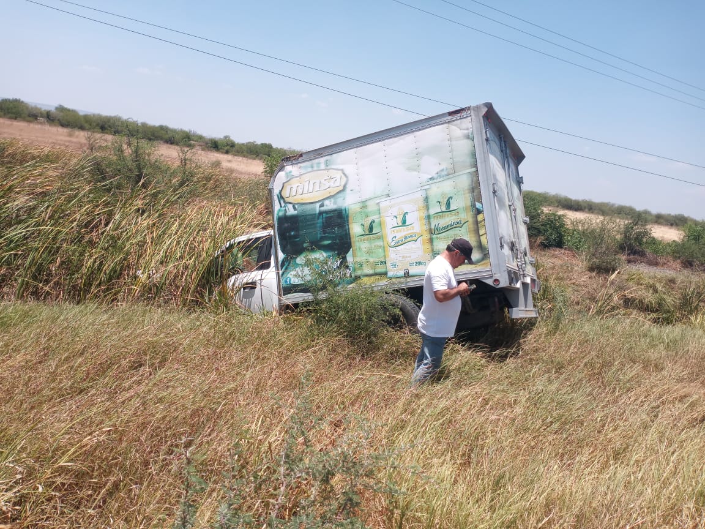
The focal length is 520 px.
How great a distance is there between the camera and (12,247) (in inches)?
275

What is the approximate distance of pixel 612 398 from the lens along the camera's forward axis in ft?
17.9

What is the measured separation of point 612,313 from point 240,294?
23.9ft

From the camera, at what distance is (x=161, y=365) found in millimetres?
4812

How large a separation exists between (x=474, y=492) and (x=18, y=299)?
6126 millimetres

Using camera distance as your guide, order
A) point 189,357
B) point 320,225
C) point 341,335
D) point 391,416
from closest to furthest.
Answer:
1. point 391,416
2. point 189,357
3. point 341,335
4. point 320,225

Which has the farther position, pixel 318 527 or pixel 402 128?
pixel 402 128

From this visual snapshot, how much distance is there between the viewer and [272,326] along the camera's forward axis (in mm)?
6410

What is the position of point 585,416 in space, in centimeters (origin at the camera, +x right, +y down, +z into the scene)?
(212, 137, 475)

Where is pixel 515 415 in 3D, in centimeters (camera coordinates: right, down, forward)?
(140, 129, 450)

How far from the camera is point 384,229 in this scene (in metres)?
6.96

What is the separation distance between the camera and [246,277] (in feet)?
26.0

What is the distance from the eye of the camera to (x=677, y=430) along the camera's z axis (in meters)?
4.66

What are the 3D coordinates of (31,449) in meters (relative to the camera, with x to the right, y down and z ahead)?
(-1.83, 1.05, 2.99)

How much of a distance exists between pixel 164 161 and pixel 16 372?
37.4ft

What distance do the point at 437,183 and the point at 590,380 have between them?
2.97 metres

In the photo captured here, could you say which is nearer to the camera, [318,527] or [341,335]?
[318,527]

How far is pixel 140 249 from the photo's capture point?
7.75 metres

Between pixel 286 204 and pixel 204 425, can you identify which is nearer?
pixel 204 425

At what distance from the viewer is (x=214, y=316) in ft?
21.9

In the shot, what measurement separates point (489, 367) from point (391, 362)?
3.71ft

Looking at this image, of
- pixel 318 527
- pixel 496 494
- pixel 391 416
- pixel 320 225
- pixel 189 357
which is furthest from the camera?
pixel 320 225

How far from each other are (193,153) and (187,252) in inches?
358
